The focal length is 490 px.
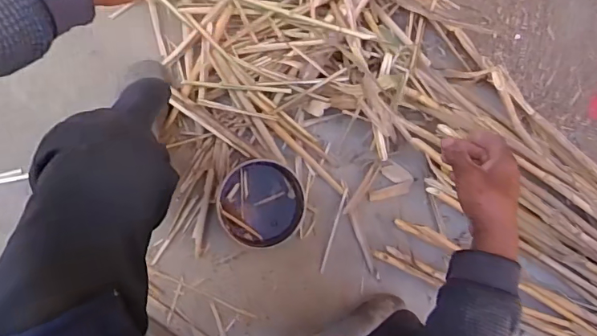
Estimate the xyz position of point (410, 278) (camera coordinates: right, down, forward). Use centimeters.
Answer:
(22.8, 22.5, 100.3)

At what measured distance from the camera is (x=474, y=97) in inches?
39.72

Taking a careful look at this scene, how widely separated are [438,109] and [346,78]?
195 mm

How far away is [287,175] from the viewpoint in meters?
0.941

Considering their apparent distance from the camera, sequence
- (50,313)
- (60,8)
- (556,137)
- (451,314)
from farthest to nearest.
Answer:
1. (556,137)
2. (451,314)
3. (50,313)
4. (60,8)

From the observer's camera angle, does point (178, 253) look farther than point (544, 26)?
No

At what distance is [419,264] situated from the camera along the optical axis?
1006mm

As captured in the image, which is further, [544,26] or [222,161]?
[544,26]

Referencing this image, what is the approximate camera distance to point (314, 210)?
0.998 metres

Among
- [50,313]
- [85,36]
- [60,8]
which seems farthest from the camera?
[85,36]

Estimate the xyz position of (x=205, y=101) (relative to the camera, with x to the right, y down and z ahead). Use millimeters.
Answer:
(-176, -124, 925)

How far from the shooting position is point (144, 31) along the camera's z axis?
92.2 cm

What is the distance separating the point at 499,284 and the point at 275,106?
0.549 meters

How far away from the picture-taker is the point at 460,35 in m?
1.030

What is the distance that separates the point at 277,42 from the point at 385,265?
19.61 inches

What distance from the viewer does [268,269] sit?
95.5 cm

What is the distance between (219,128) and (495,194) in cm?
54.3

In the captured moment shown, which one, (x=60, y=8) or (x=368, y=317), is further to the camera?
(x=368, y=317)

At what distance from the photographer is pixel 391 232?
3.398 feet

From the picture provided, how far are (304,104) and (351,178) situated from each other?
0.180 metres

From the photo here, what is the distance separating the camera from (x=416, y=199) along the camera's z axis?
3.426 feet

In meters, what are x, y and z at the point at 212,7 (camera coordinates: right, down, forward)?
(-0.155, -0.288, 0.886)

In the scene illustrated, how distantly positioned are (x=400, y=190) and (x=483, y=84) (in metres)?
0.288
